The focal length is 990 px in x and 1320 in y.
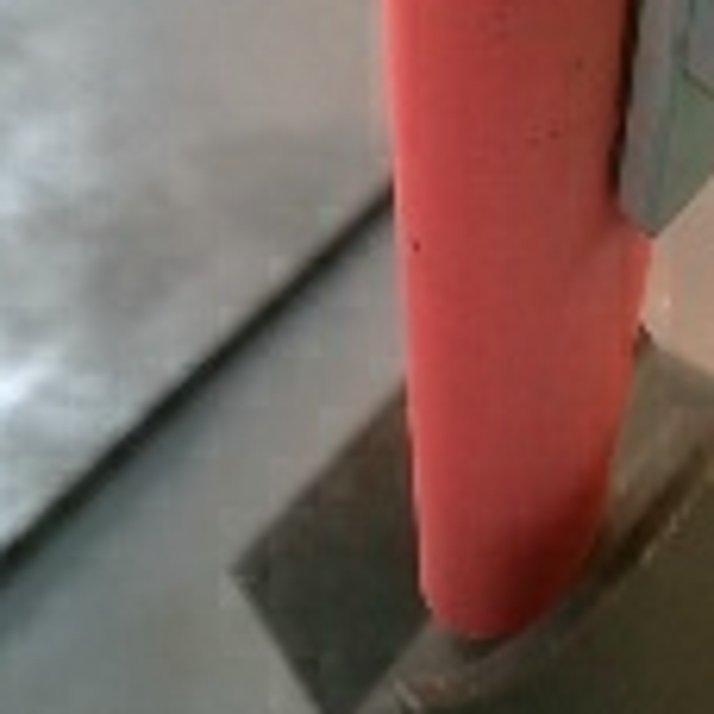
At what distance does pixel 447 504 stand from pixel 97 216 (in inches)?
8.77

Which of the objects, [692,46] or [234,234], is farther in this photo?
[234,234]

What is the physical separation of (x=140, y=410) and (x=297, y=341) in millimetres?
57

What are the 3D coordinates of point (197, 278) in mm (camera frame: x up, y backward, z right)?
(22, -377, -58)

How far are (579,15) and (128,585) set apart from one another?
237mm

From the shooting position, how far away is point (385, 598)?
0.250m

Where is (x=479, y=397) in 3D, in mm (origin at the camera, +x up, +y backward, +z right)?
(-5, -173, 22)

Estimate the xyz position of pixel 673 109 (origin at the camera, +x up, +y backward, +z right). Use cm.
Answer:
(2.6, -13.1, 4.4)

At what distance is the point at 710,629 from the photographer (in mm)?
183

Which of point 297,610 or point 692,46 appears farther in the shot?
point 297,610

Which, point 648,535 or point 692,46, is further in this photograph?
point 648,535

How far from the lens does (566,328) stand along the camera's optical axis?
6.42 inches

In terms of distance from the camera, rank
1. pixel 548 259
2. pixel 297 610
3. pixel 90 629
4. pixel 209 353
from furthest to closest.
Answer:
pixel 209 353, pixel 90 629, pixel 297 610, pixel 548 259

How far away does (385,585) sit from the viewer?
250 mm

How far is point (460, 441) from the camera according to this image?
0.182 meters

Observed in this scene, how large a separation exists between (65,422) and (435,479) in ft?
0.659

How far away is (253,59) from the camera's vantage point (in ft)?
1.313

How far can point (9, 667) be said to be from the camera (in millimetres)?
324

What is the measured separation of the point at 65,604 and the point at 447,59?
0.784ft

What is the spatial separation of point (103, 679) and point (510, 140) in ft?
0.687

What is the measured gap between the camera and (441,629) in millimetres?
247

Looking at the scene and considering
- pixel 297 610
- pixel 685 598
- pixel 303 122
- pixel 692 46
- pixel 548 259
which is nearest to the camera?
pixel 692 46

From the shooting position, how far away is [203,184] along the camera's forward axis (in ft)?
1.264
